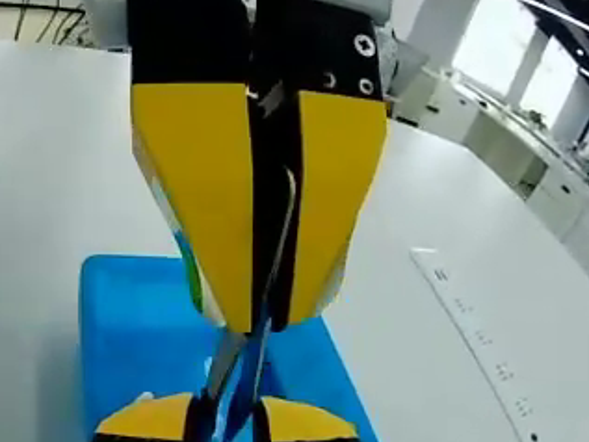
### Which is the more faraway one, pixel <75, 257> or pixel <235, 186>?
Pixel <75, 257>.

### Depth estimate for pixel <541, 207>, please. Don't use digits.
Two thousand two hundred twenty-one millimetres.

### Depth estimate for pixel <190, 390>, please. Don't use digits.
One hundred ninety-three millimetres.

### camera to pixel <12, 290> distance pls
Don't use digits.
One hundred eighty-seven millimetres.

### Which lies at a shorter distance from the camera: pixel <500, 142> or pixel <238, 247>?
Pixel <238, 247>.

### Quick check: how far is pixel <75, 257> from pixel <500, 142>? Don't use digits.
Three thousand two hundred twenty-two millimetres.

